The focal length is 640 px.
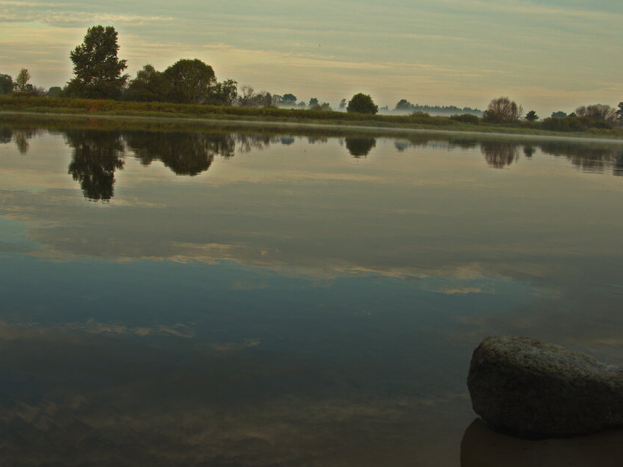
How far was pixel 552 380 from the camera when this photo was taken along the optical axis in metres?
4.89

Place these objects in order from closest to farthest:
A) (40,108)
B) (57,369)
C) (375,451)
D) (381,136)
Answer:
(375,451) → (57,369) → (381,136) → (40,108)

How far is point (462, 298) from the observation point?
8106mm

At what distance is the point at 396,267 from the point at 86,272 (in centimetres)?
426

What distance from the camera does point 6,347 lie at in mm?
5736

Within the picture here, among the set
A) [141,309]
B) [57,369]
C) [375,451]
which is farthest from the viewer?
[141,309]

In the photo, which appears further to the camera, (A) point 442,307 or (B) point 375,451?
(A) point 442,307

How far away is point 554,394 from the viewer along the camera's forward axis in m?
4.88

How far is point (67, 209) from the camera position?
12210mm

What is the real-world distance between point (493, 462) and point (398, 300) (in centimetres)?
335

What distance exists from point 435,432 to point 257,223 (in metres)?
7.51

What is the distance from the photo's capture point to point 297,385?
541cm

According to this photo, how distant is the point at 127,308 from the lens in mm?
6918

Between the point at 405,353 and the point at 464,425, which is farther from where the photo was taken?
the point at 405,353

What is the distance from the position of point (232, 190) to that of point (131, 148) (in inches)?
522

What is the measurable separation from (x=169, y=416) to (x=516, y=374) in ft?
8.59

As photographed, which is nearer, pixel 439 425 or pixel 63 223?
pixel 439 425

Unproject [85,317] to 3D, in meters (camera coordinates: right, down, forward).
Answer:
(-2.32, 0.86, 6.58)

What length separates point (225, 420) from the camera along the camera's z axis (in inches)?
189

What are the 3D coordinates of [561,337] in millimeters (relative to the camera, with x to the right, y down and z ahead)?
(2713, 1126, 7070)

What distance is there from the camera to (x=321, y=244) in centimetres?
1057

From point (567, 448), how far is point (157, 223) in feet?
27.0

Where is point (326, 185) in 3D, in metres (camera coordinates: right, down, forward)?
(0.43, -1.40, 18.66)
